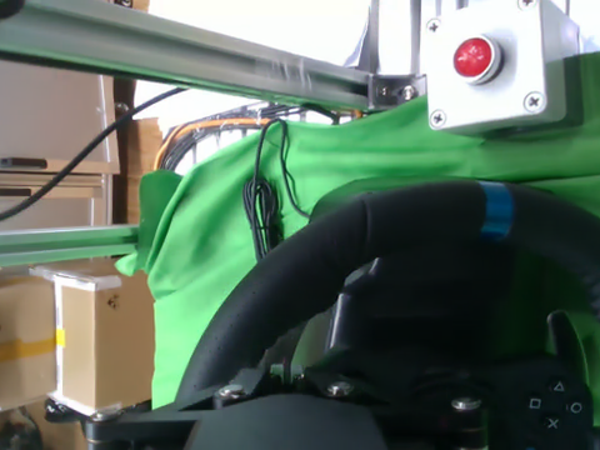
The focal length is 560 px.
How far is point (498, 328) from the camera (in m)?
0.351
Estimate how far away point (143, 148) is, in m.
2.066
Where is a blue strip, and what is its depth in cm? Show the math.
Pixel: (499, 216)
Opposite edges: (496, 182), (497, 240)
Size in pixels = sqrt((497 - 496)^2 + (240 - 182)^2) = 58 px
Real size: about 2.6 cm
Distance = focal length * real size / size in pixels = 560 * 2.6 / 58 = 25.1 cm
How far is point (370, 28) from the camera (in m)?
0.478
